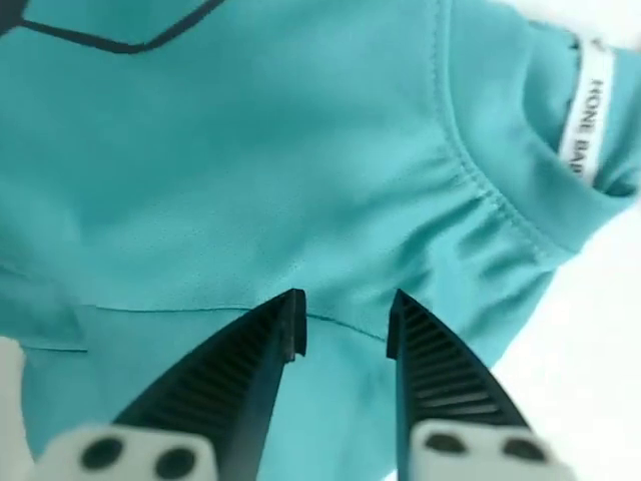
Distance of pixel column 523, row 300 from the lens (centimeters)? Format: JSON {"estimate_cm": 15.5}
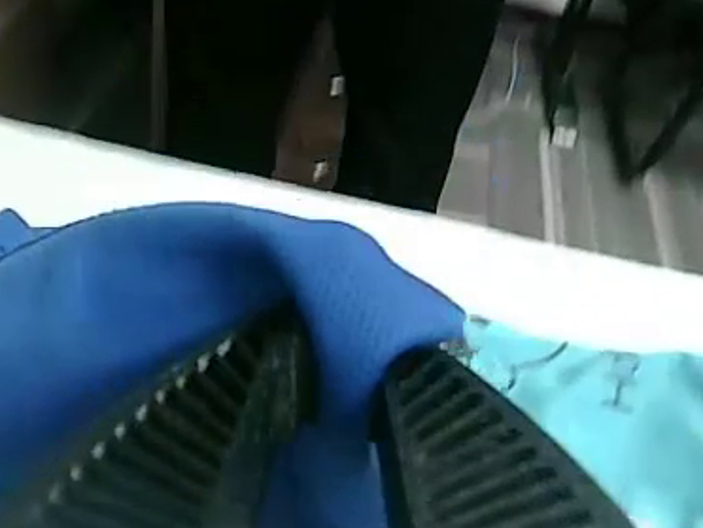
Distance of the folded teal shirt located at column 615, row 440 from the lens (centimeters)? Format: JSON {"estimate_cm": 41.6}
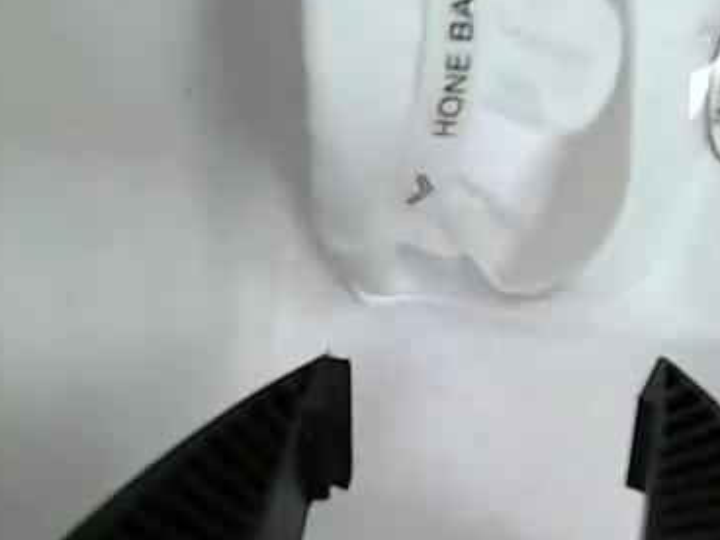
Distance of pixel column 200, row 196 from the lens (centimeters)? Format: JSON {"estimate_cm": 16.2}
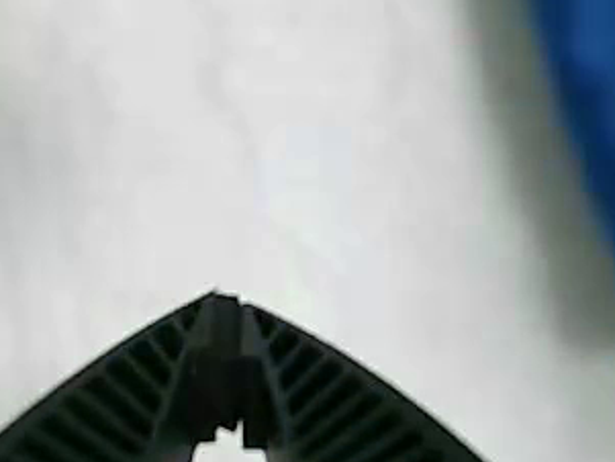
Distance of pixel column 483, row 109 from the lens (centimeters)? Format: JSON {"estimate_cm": 18.0}
